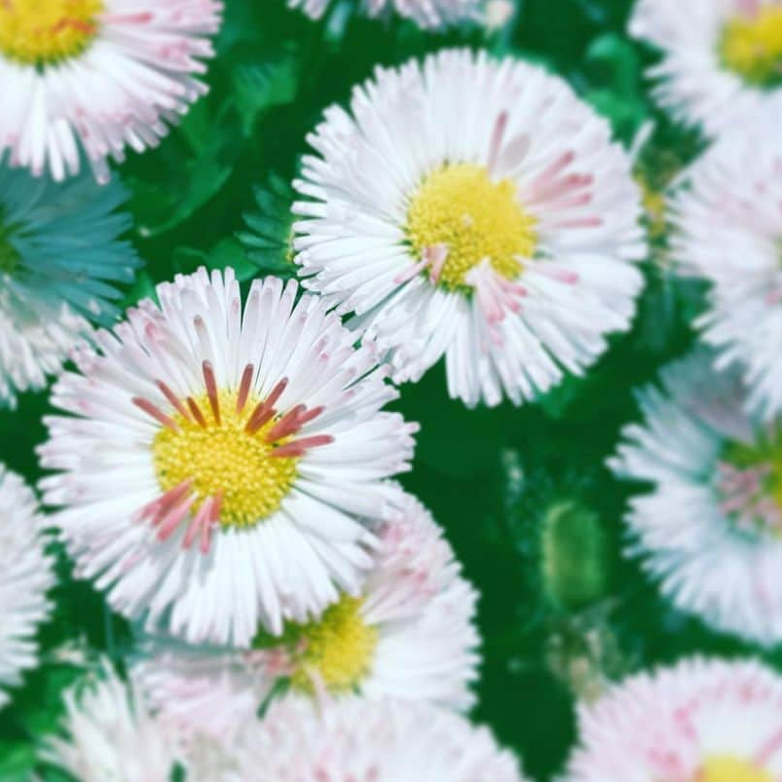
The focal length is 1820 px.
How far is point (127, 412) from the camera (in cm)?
13.8
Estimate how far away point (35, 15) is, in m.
0.147
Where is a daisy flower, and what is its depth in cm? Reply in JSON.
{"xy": [224, 458], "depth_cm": 13.6}
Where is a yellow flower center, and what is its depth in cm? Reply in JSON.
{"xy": [226, 460], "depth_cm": 13.6}
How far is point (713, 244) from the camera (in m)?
0.157
